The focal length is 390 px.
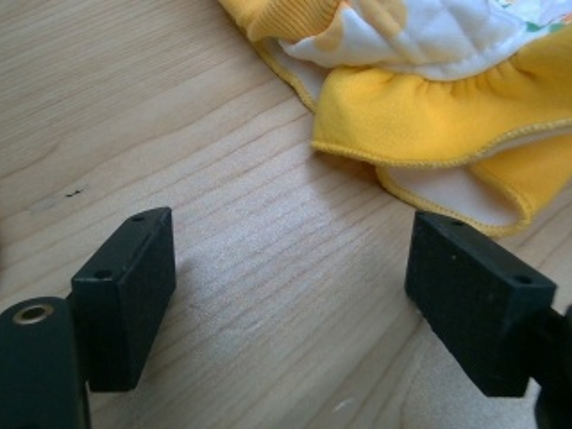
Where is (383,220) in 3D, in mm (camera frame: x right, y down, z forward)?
(29, 2, 119)

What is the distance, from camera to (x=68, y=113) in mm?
131

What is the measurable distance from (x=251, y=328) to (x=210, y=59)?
4.11 inches

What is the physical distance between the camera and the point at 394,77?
120 mm

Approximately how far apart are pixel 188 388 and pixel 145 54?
12.4cm

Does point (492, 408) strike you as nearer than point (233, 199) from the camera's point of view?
Yes

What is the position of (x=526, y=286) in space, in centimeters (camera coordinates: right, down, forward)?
(3.8, 1.1, 6.4)

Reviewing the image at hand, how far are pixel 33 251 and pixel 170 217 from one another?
0.049m

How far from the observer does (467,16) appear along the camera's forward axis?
0.358 ft

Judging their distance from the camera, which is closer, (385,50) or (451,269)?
(451,269)

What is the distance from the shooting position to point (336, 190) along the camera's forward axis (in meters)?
0.124

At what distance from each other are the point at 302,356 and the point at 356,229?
0.040 m

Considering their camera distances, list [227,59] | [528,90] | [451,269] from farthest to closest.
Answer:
1. [227,59]
2. [528,90]
3. [451,269]

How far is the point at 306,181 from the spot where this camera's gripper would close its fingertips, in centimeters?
2.2

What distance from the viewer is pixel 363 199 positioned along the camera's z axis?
12.3 cm

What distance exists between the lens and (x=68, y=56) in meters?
0.145

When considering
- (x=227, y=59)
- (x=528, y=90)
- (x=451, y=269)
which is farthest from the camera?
(x=227, y=59)

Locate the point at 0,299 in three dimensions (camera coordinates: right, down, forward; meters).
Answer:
(-0.076, 0.023, 0.097)

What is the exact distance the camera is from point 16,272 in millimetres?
101

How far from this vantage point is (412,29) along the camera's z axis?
11.1 cm

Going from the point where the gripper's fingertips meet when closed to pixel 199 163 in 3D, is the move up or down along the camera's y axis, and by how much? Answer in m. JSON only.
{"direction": "up", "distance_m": 0.024}

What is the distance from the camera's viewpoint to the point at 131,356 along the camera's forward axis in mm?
64

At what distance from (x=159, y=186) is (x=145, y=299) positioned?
0.180ft

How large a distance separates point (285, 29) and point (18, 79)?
0.331 feet

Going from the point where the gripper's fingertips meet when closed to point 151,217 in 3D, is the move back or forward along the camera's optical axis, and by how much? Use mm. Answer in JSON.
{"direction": "back", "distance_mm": 30}

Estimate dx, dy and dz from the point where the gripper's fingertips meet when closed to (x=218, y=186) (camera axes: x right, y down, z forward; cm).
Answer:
(-2.1, -1.6, 0.7)

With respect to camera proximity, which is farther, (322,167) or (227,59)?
(227,59)
